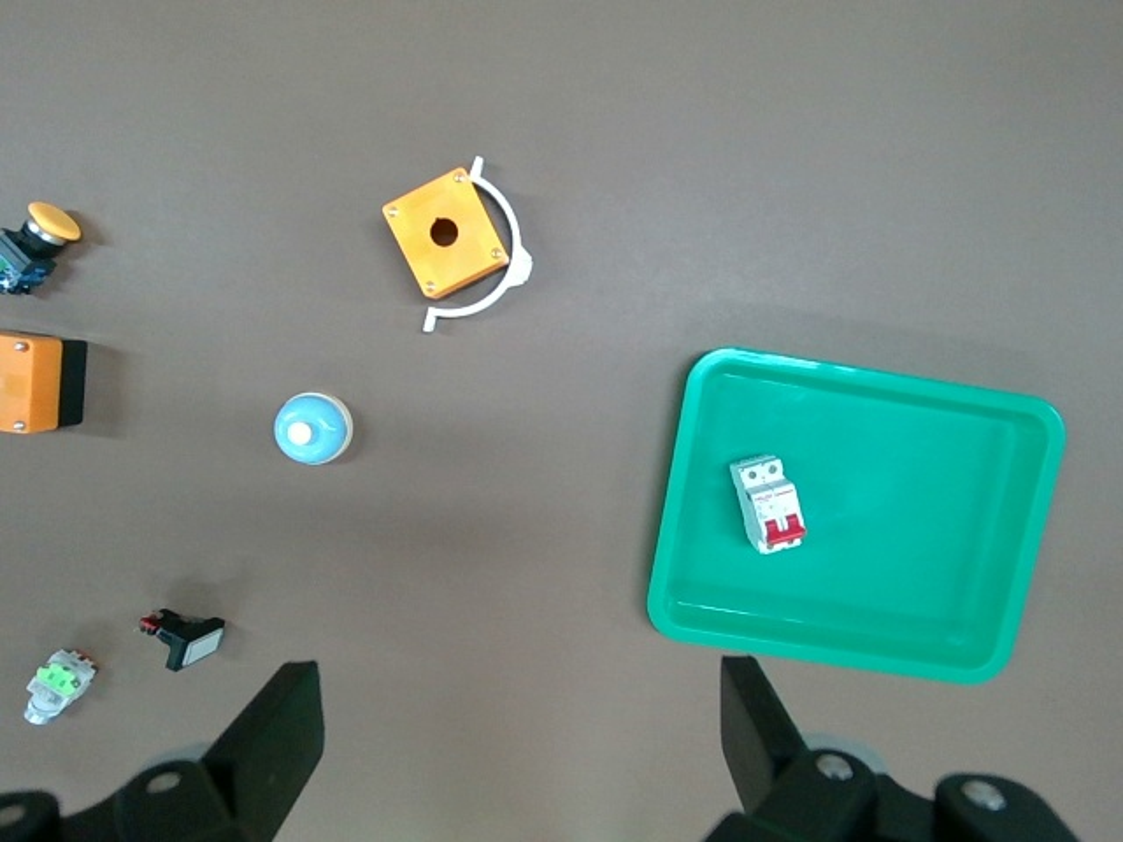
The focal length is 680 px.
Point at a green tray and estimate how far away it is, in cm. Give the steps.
Location: (922, 478)
Opposite edges: (669, 488), (1036, 548)
Size in pixels = sqrt((1036 - 669)**2 + (548 - 488)**2) = 372 px
Real size ~ 32.7 cm
Depth = focal length * real size / size in pixels = 680 * 32.7 / 372 = 59.8 cm
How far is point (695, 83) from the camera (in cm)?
56.7
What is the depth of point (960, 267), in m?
0.58
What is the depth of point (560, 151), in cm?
57.5
